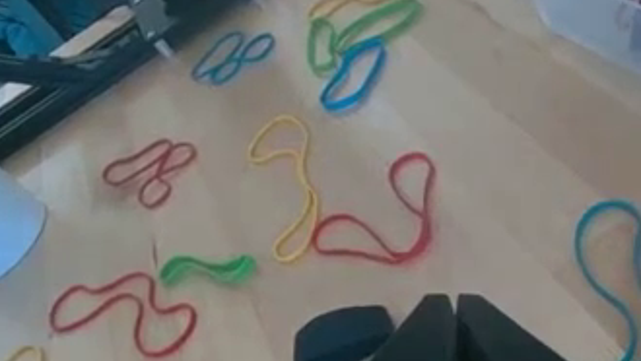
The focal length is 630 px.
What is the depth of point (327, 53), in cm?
50.8
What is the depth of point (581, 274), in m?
0.29
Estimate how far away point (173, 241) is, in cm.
43.6
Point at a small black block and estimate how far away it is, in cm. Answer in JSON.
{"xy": [340, 340], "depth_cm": 30.5}
